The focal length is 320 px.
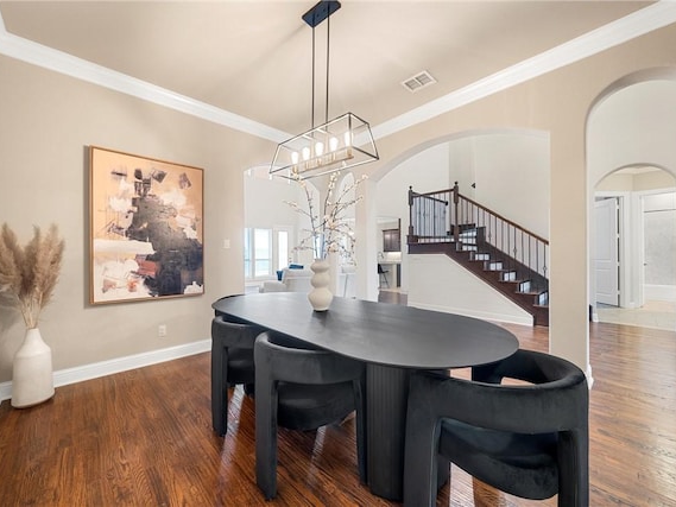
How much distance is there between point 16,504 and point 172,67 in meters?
3.25

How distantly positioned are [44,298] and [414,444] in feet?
9.69

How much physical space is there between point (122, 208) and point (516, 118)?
153 inches

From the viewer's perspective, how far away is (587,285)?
2.65 meters

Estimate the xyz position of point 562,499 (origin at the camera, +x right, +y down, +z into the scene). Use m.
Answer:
(0.75, 0.82, 1.04)

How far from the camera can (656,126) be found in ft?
15.2

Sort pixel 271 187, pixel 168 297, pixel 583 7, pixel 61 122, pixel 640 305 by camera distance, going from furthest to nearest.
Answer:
1. pixel 271 187
2. pixel 640 305
3. pixel 168 297
4. pixel 61 122
5. pixel 583 7

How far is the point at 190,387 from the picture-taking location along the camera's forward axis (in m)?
2.78

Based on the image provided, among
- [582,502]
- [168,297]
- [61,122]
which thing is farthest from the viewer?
[168,297]

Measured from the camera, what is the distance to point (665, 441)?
1.92 m

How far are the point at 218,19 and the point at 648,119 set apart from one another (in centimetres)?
605

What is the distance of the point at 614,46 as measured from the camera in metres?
2.46

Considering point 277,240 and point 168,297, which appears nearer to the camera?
point 168,297

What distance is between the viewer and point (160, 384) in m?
2.86

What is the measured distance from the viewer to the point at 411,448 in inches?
49.2

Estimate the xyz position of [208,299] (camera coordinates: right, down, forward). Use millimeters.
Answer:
(-1549, 557, 3841)

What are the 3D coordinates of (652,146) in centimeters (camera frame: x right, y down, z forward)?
(473, -160, 466)

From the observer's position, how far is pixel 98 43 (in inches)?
105

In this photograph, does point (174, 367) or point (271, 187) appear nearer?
point (174, 367)

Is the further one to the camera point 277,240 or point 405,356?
point 277,240

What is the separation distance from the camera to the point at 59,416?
7.62 ft

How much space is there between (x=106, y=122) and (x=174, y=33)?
119cm

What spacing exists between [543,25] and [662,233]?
7565 millimetres
